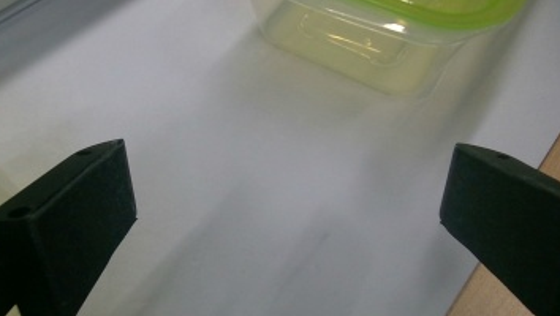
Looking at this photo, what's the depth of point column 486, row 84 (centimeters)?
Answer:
16.1 centimeters
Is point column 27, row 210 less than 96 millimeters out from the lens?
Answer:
yes
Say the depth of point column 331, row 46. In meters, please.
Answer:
0.172 meters
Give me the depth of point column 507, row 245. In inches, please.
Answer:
2.9 inches
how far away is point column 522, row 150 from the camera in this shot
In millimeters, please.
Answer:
144 millimeters
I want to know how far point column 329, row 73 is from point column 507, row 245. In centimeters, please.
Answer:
11.0 centimeters
